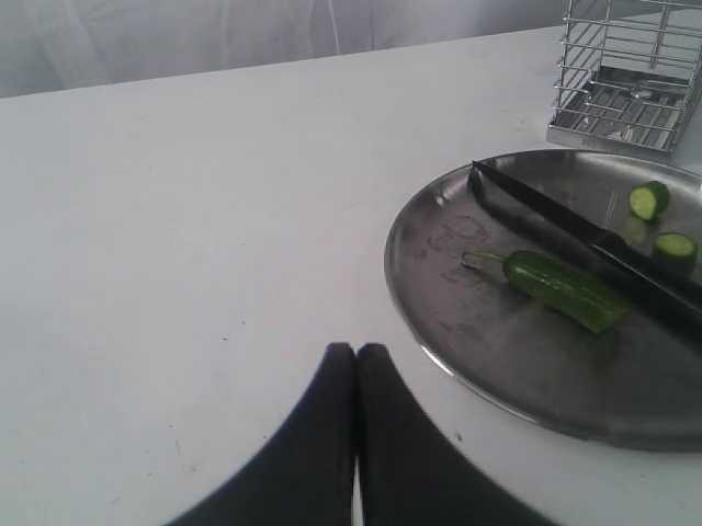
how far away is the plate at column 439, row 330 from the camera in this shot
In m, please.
That's 0.319 m.
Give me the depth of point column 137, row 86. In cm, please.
Its depth is about 67.5 cm.
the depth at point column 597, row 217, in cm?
Looks like 38.9 cm.
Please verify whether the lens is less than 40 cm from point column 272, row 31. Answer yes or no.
no
